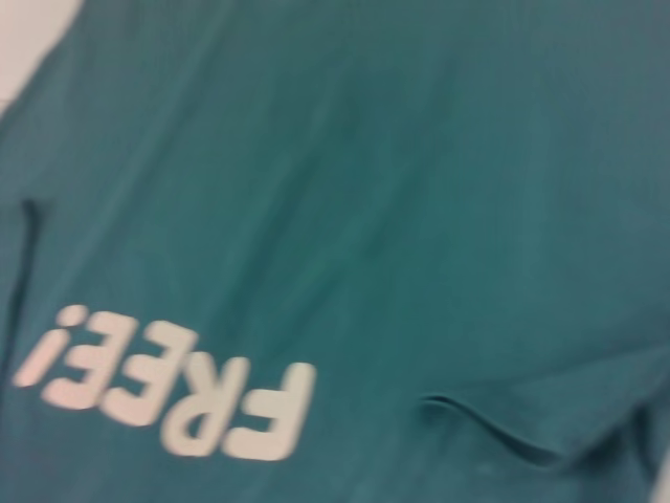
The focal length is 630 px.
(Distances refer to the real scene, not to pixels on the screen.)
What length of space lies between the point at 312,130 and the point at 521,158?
12.7cm

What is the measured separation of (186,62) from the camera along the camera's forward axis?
1.501 ft

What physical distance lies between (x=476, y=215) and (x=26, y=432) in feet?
0.841

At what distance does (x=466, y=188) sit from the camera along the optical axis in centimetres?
32.5

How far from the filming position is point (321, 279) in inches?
12.71

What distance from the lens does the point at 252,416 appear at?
0.295 meters

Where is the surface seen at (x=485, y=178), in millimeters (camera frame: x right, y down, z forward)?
(73, -39, 324)

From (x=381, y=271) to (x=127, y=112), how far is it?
243 mm

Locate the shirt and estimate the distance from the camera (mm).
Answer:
(419, 189), 334 mm

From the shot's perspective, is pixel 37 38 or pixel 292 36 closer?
pixel 292 36

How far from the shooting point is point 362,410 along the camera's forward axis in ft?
0.914

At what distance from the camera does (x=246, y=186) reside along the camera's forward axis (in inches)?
14.78

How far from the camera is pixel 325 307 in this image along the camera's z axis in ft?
1.028

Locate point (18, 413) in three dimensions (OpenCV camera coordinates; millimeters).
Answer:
(-171, 84, 340)

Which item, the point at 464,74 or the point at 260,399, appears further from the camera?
the point at 464,74

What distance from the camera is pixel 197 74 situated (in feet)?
1.463

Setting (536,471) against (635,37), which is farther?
(635,37)

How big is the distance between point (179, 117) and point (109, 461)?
0.226 m
